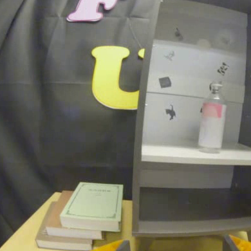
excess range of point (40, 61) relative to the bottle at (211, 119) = 17.9 inches
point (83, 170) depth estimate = 36.8 inches
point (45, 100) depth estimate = 36.8 inches
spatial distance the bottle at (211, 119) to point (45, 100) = 30.0 inches
